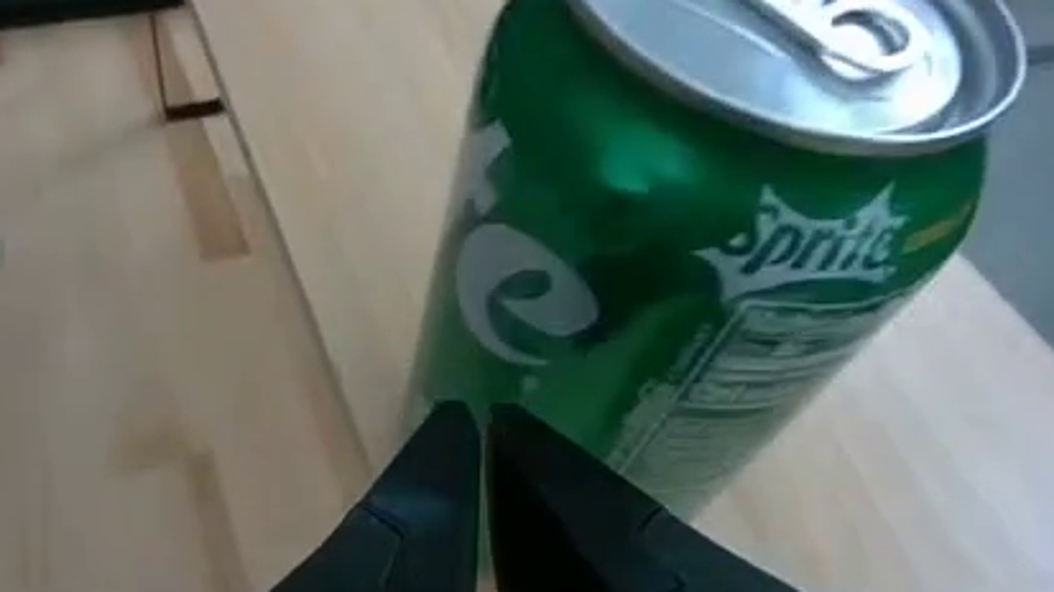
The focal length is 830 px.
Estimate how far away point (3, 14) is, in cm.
47.1
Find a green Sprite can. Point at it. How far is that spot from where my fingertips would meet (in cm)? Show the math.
Where the fingertips would meet: pixel (499, 443), depth: about 10.9 cm
Green Sprite can: pixel (756, 57), depth: about 10.3 cm
Forward = object depth - fingertip depth = 10.3 - 10.9 = -0.6 cm
Right of the fingertips: about 3.1 cm
Down from the fingertips: about -4.9 cm
Straight-line distance = sqrt(forward^2 + right^2 + down^2) = sqrt((-0.6)^2 + 3.1^2 + (-4.9)^2) = 5.8 cm
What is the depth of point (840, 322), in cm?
11.2
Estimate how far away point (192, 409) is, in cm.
34.9
